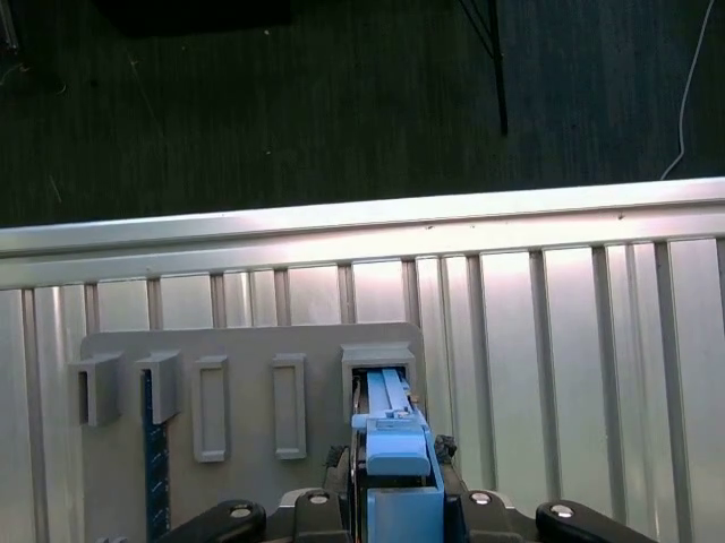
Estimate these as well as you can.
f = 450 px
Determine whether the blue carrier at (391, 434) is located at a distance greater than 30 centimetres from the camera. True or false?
False.
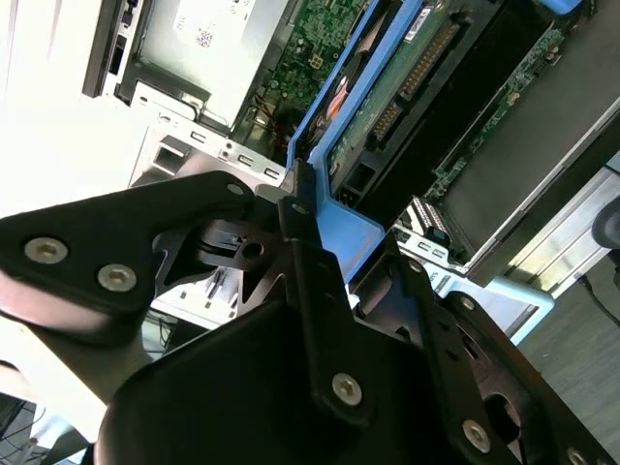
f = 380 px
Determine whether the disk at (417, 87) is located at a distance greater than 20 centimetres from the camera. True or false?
False.
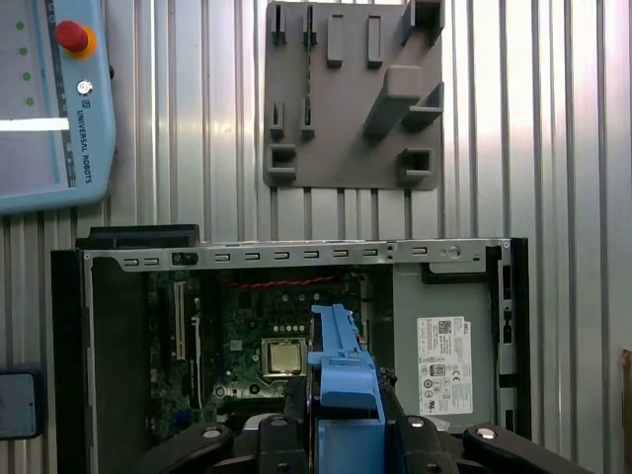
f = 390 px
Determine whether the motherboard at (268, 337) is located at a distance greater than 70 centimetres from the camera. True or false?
False.
